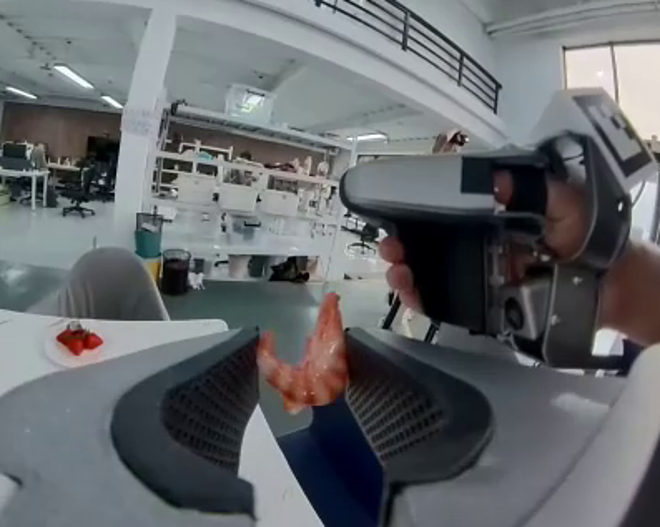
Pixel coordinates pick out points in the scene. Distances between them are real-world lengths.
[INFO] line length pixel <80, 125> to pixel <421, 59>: 7.84 metres.
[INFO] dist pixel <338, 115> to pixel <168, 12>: 3.83 metres.
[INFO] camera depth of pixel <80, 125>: 3.94 metres.
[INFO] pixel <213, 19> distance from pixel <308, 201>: 1.99 metres.
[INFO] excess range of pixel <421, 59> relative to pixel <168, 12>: 1.53 metres.
